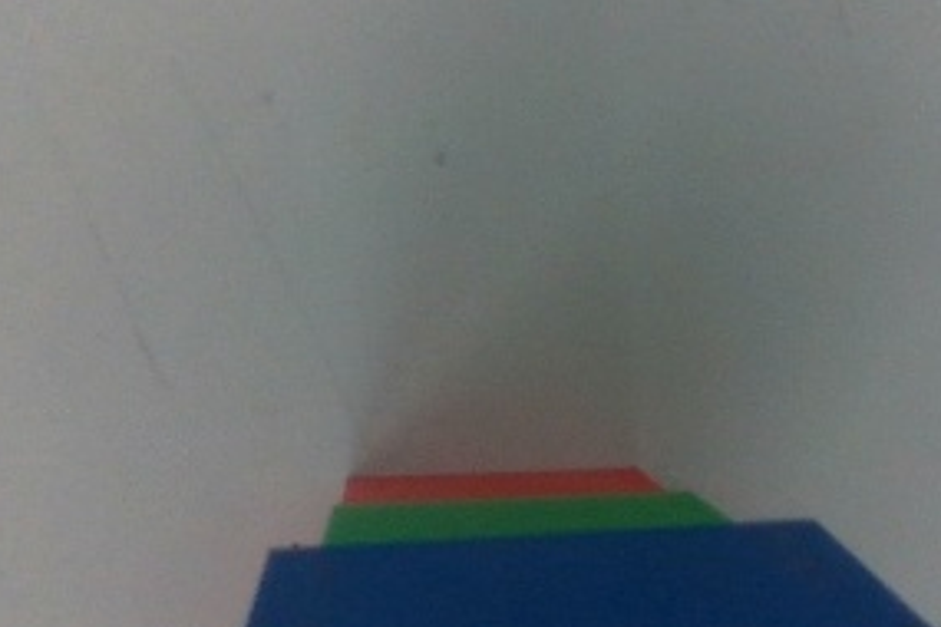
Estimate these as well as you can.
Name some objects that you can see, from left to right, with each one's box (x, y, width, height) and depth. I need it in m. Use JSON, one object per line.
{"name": "green block", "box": [324, 492, 402, 52], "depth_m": 0.243}
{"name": "red block", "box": [343, 469, 321, 36], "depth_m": 0.249}

